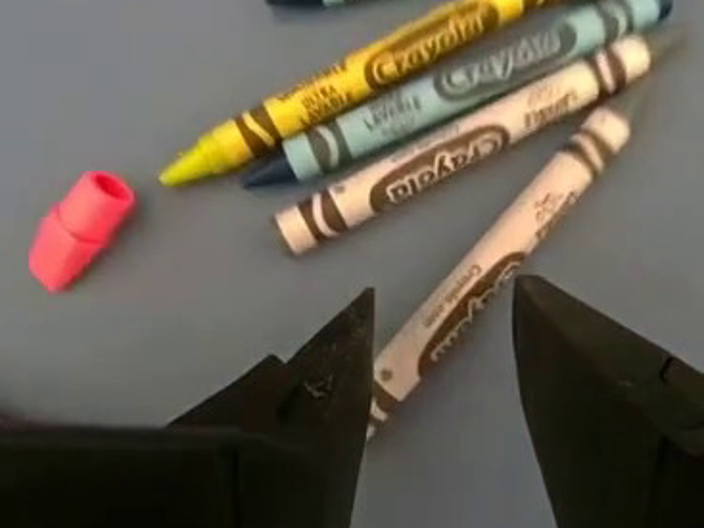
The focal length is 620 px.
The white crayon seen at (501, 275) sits 11cm from the camera.
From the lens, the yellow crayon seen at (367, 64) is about 12cm away.
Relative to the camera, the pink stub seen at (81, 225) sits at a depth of 11cm.
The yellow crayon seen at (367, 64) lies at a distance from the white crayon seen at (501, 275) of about 5cm.
